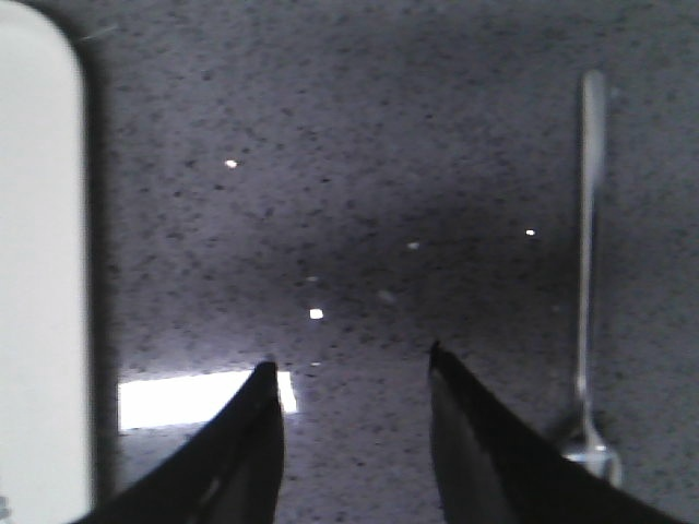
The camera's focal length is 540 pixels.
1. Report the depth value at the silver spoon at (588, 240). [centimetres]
About 21.6 centimeters
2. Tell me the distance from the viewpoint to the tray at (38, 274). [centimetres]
About 20.3 centimeters
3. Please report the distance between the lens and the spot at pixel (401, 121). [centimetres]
About 21.2 centimeters
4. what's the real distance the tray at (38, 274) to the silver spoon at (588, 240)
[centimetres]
About 21.3 centimeters
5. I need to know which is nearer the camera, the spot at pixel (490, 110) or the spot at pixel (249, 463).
The spot at pixel (249, 463)
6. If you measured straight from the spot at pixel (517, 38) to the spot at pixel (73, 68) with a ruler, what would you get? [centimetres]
About 16.7 centimeters
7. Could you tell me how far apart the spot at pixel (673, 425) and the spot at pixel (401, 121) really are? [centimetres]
About 16.4 centimeters
